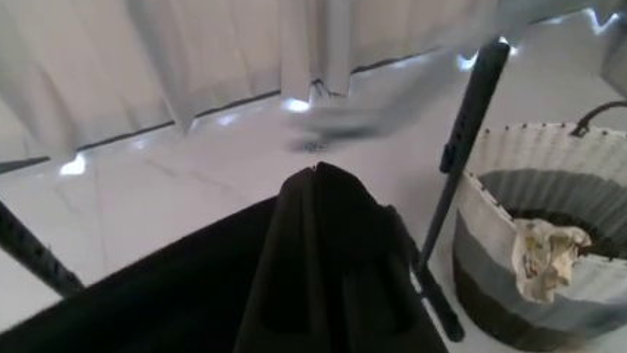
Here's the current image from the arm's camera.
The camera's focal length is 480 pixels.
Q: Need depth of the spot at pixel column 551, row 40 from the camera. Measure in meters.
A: Estimated at 1.841 m.
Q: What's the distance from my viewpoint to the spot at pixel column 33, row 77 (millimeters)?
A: Looks like 1299 mm.
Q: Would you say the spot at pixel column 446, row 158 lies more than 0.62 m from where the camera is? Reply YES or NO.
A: YES
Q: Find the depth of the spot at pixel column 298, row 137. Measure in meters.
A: I'd estimate 1.584 m.
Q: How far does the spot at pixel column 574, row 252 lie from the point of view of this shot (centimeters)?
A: 79.7 cm, roughly.
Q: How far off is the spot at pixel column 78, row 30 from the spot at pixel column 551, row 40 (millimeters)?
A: About 1615 mm apart.
